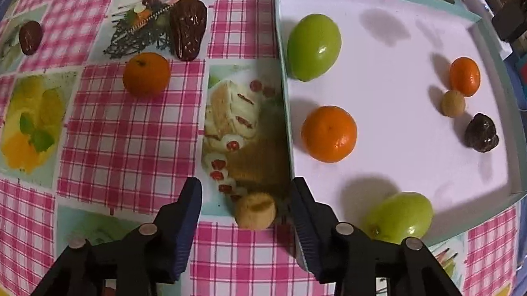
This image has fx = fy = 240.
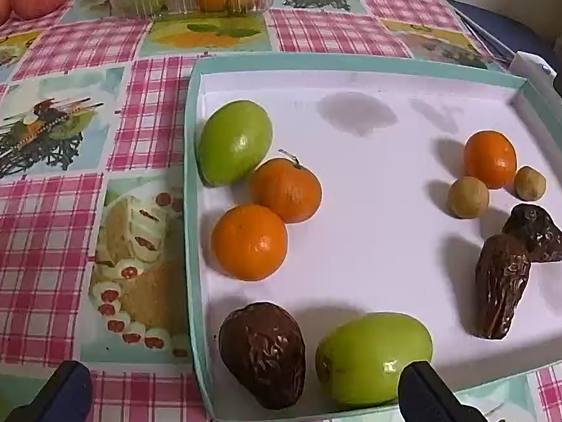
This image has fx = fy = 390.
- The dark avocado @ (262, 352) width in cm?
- approximately 4.4cm
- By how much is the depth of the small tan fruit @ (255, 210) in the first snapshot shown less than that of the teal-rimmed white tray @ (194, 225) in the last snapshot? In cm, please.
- 5.5cm
